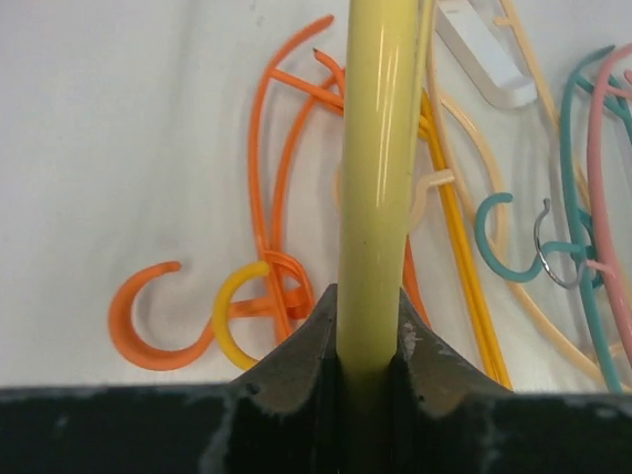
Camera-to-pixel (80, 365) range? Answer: roughly 296 millimeters
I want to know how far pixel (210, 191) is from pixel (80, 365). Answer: roughly 131 millimeters
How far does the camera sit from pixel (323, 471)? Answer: roughly 72 millimeters
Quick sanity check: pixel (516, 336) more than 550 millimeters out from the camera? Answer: no
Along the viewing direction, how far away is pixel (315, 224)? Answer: roughly 335 millimeters
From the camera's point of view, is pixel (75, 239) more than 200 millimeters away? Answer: yes
